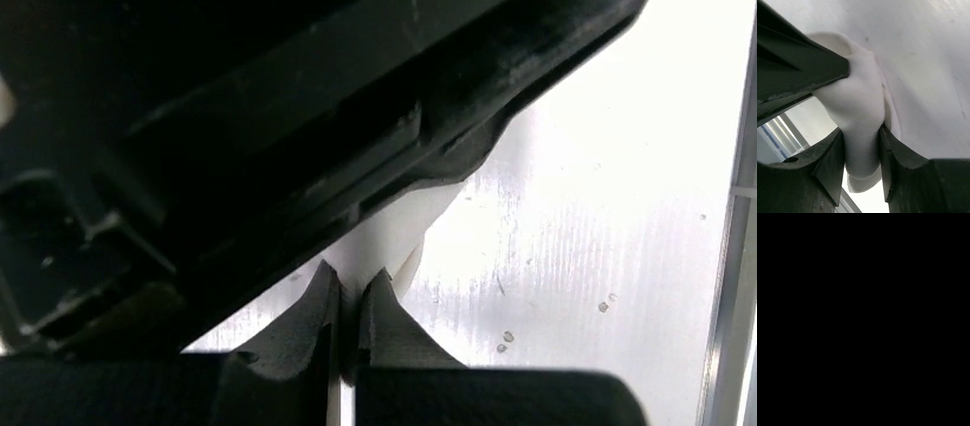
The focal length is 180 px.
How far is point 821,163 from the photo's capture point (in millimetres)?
79

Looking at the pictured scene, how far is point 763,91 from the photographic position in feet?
0.225

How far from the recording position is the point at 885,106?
0.130m

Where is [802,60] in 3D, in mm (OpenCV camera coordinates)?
(-31, -24, 91)

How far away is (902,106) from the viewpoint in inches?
5.06

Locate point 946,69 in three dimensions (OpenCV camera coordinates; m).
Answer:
(0.049, -0.022, 0.100)

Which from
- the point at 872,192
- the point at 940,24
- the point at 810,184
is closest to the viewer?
the point at 810,184

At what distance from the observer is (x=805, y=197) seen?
64 millimetres

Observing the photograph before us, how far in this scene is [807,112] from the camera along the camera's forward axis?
203mm

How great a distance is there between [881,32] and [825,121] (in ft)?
0.376

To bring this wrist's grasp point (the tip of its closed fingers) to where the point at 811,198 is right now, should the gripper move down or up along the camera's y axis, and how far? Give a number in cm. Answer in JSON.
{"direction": "down", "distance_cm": 1.8}

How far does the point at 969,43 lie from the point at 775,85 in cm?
9.7

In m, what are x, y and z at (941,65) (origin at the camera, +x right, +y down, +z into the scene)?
(0.046, -0.024, 0.101)

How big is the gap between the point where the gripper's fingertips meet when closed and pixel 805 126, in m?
0.101

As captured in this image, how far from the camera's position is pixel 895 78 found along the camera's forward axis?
121 mm

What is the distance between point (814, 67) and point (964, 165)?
0.272 feet

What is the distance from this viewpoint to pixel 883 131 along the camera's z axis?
12.1 centimetres

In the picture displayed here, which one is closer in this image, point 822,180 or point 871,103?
point 822,180

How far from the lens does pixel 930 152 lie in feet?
0.435

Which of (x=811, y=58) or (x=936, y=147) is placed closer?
(x=811, y=58)

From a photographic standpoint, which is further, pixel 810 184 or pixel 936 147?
pixel 936 147

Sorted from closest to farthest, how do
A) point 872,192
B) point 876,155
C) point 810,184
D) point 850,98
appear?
point 810,184 < point 850,98 < point 876,155 < point 872,192

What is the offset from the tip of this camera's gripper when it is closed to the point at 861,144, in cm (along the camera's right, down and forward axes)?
(-0.1, 0.9, -2.4)

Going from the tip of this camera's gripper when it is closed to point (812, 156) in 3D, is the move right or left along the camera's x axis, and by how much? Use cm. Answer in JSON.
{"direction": "left", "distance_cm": 2.4}

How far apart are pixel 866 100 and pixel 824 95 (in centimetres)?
2.7

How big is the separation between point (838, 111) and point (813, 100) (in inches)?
3.14

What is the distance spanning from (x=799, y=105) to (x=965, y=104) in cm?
17.0
